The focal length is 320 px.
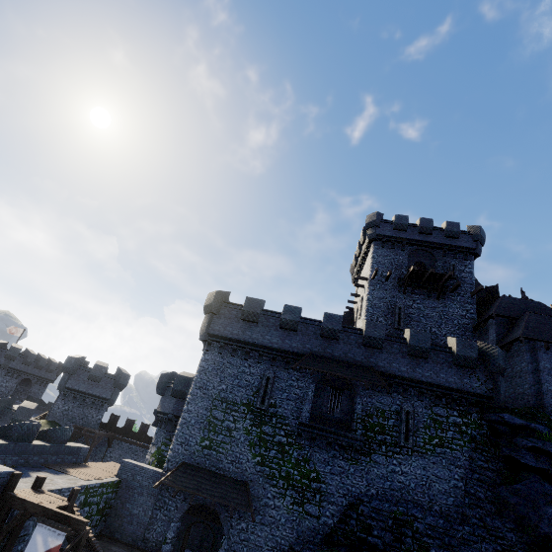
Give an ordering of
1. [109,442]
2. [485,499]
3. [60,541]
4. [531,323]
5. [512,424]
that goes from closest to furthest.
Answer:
1. [60,541]
2. [485,499]
3. [512,424]
4. [531,323]
5. [109,442]

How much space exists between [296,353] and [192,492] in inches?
420

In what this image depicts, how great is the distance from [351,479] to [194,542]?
12.8 m

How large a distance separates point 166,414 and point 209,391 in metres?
7.10

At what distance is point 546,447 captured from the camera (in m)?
17.9

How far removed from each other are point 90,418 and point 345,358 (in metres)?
29.2

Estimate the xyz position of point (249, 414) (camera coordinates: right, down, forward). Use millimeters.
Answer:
(-1838, 9383, 20827)

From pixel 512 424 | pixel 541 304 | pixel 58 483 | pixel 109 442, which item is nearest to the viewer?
pixel 58 483

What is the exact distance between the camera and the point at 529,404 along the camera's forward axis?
20756mm

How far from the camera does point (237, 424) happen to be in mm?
20551

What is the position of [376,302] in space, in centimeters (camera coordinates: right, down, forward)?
(956, 270, 3064)

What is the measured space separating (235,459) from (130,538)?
724 centimetres

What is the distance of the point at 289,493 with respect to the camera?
1854 centimetres

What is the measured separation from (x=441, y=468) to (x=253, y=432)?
38.1ft

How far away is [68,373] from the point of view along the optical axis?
32960mm

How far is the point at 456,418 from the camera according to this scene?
801 inches

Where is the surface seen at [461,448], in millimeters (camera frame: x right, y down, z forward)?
(11331, 10684, 19486)

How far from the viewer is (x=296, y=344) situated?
2275cm

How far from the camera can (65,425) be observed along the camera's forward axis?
3195 centimetres

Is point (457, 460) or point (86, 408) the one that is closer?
point (457, 460)

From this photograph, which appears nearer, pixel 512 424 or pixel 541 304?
pixel 512 424

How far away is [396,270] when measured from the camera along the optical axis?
32348 millimetres

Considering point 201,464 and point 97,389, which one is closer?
point 201,464
